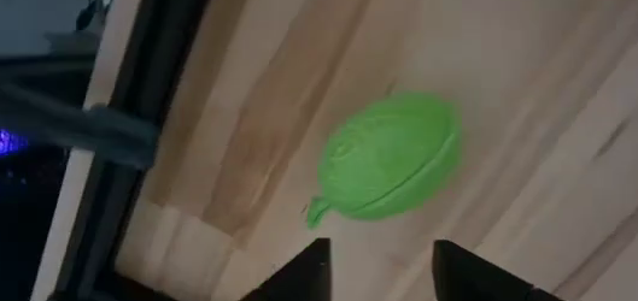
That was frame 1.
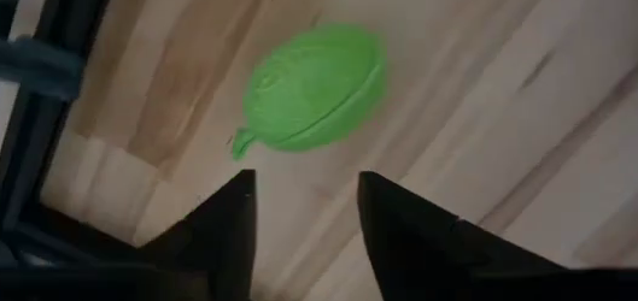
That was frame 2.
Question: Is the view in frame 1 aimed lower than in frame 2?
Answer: no

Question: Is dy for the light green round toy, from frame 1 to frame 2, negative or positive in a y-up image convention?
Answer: positive

